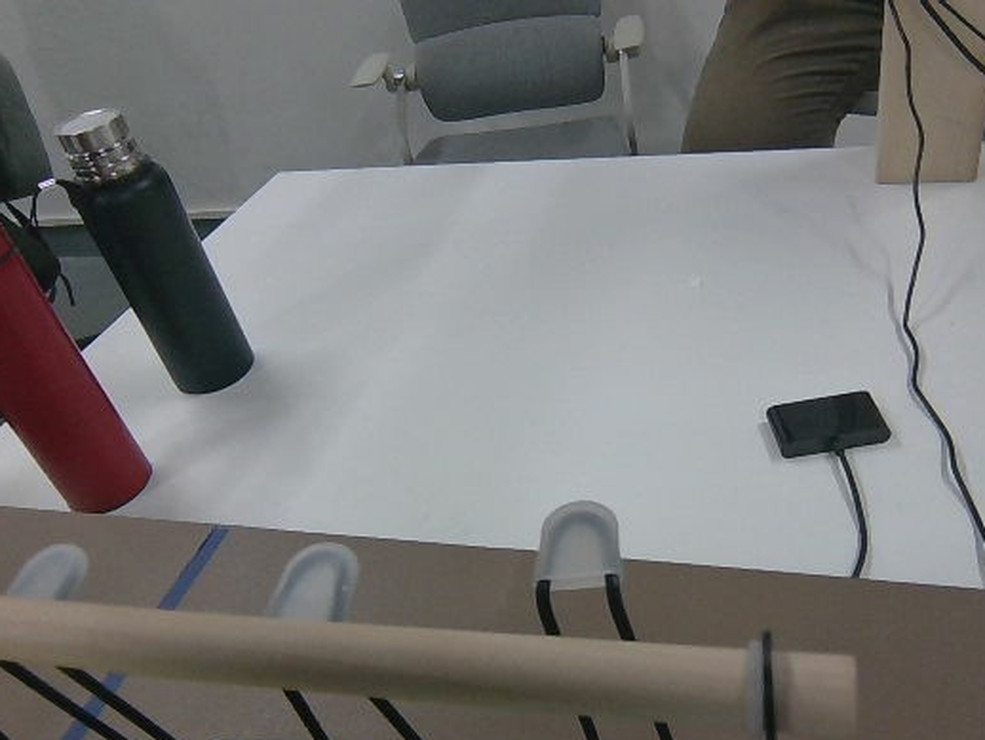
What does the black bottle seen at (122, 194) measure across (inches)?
2.7 inches.
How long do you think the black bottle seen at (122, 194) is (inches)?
9.1 inches.
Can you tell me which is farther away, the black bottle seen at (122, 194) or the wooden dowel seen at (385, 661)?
The black bottle.
